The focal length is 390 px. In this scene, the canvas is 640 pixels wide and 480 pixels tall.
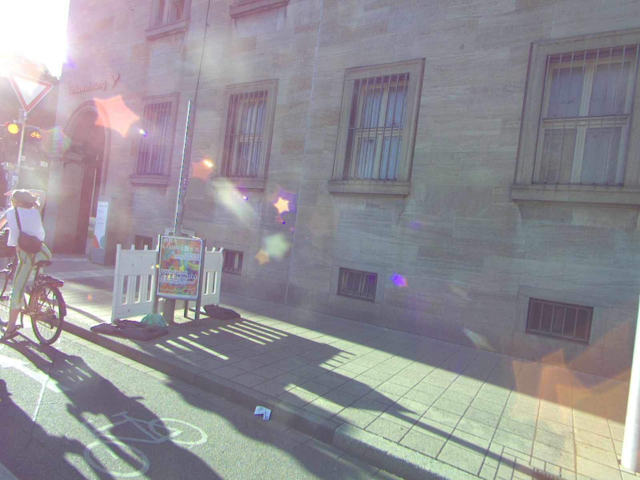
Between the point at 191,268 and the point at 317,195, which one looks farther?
the point at 317,195

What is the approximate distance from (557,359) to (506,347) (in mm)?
688

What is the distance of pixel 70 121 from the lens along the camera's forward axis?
1354cm

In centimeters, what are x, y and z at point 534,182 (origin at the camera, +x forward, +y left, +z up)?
(629, -341, 88)

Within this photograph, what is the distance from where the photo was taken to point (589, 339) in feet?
18.6

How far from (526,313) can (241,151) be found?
693 cm

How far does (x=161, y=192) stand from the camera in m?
10.8

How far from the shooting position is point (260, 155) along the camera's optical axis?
9145 mm

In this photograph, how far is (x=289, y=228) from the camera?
8.47 meters

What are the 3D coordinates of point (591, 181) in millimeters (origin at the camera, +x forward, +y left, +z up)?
(5975, -4110, 844)

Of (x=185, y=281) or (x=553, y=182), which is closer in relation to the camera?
(x=185, y=281)

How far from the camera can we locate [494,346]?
6.19 m

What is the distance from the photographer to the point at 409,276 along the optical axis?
7.02 m

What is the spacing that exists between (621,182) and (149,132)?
11.1 m

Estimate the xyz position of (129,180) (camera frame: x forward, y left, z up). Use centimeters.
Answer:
(1161, 559, 167)

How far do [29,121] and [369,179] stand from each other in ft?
145

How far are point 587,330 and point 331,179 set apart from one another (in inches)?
196

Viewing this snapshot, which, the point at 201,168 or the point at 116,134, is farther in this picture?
the point at 116,134

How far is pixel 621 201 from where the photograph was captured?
17.8 feet

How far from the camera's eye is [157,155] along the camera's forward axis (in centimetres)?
1147

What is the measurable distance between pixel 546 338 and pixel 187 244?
18.2 feet

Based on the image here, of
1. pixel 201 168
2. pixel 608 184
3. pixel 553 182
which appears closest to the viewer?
pixel 608 184

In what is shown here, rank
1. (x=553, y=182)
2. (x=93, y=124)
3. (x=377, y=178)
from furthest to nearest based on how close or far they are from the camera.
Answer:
(x=93, y=124) → (x=377, y=178) → (x=553, y=182)
